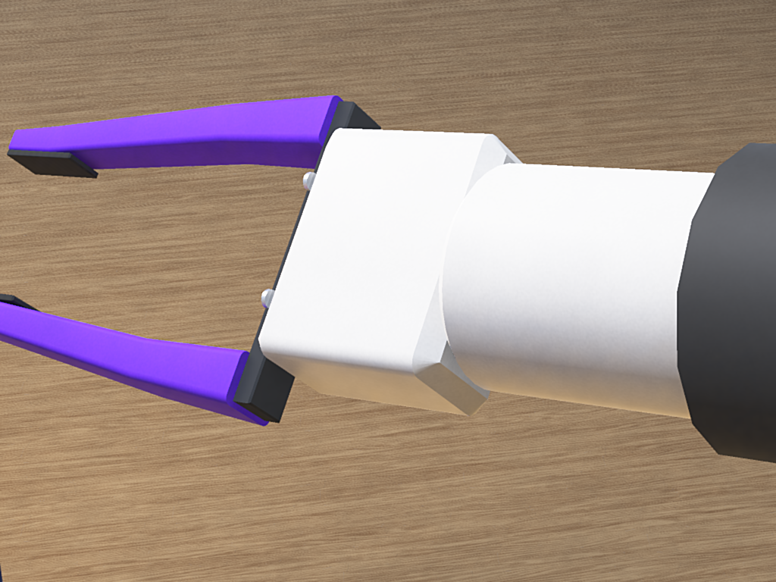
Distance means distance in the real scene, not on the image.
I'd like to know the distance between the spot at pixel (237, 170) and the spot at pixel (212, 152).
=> 105.1 inches
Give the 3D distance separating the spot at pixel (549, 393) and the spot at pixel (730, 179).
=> 2.8 inches
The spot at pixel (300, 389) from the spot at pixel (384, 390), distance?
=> 79.0 inches
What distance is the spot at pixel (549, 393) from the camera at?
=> 16.5 inches
